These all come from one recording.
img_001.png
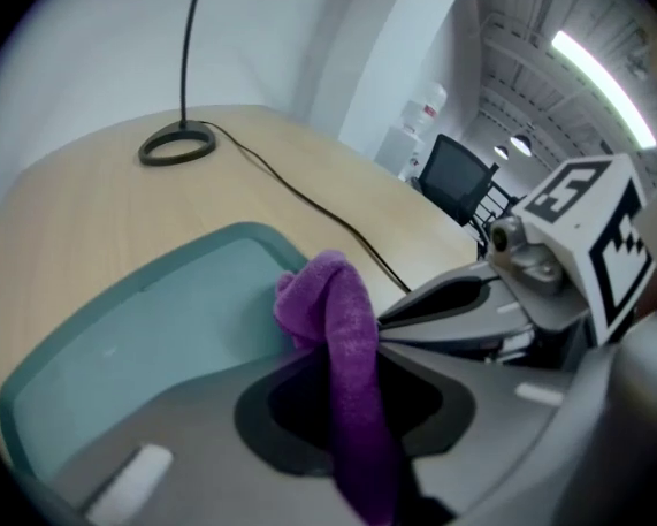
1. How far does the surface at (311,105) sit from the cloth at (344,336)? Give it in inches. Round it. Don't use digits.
forty inches
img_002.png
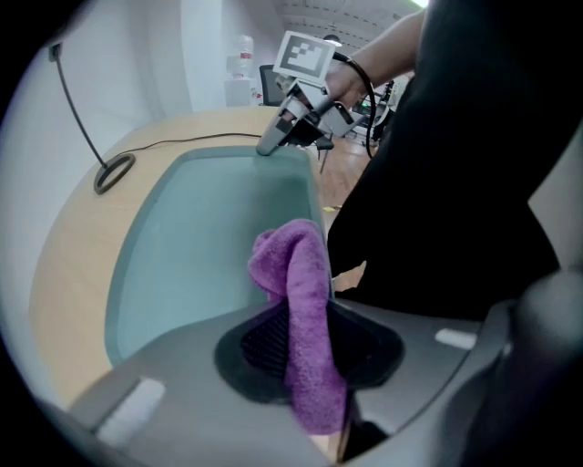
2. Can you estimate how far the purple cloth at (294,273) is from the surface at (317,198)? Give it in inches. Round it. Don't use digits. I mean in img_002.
four inches
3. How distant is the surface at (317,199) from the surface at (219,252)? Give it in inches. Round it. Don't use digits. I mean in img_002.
five inches
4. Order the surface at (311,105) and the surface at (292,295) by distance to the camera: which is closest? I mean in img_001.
the surface at (292,295)
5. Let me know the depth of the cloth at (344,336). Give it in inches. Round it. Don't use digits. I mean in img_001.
four inches
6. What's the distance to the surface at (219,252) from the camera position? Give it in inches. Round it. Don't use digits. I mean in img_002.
five inches
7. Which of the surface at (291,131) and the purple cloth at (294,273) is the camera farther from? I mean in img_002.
the surface at (291,131)
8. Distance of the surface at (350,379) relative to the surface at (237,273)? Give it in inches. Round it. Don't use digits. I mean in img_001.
five inches
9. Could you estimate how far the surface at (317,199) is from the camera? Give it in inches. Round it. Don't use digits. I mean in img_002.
seven inches
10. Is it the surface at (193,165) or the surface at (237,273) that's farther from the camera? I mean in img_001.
the surface at (193,165)
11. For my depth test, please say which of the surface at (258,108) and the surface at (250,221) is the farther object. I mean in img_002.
the surface at (258,108)
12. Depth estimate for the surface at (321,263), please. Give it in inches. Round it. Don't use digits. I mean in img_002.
four inches
